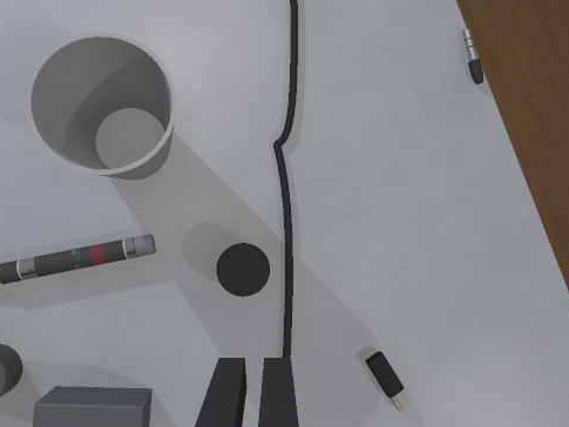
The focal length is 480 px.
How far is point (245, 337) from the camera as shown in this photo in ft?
1.302

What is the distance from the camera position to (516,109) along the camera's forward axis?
1.370 m

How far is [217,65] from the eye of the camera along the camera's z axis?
0.414 meters

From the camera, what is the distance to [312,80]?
0.425m

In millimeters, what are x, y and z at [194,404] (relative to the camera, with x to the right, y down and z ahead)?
(-73, 155, 386)

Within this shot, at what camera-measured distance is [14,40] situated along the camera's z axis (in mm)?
392

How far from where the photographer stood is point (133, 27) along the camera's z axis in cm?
40.7

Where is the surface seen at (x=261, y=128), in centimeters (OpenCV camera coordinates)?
(-2.0, -7.3, 41.5)

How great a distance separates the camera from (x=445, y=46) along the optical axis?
0.446 meters

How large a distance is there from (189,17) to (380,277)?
0.912ft

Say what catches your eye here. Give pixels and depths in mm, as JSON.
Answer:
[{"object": "block", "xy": [92, 420], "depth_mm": 330}, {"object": "marker", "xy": [65, 261], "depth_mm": 367}, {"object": "plug", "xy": [388, 380], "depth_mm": 398}, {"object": "cylinder", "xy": [243, 269], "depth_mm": 369}]

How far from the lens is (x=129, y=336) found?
38.4cm
